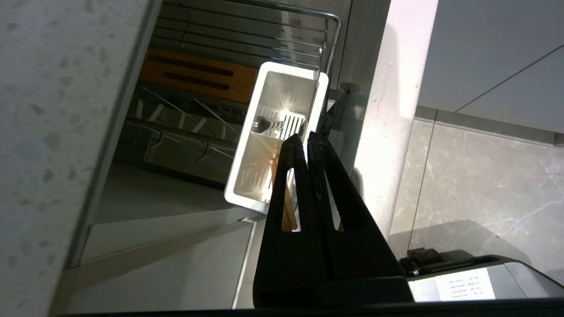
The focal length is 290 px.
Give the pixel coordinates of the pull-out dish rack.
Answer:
[328, 31]

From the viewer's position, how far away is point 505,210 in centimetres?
76.6

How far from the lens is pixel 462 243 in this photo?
781mm

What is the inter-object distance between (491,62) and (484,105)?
0.653 feet

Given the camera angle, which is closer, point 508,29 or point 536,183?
point 508,29

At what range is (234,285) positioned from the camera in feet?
1.40

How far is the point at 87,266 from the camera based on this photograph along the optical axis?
0.532 feet

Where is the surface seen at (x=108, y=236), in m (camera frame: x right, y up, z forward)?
(-0.108, -0.046, 0.179)

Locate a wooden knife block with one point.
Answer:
[198,77]

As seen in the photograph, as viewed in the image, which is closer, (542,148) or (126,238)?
(126,238)

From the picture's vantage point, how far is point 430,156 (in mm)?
792

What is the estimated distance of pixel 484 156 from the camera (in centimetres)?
77.4

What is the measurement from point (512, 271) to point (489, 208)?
276 millimetres

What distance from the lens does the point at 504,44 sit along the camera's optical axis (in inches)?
17.44

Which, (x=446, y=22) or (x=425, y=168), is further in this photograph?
(x=425, y=168)

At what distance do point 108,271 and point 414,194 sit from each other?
794 mm

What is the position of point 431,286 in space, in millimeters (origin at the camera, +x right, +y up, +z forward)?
(306, -249, 564)

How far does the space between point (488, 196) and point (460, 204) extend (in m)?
0.08

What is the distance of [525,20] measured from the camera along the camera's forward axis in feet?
1.28
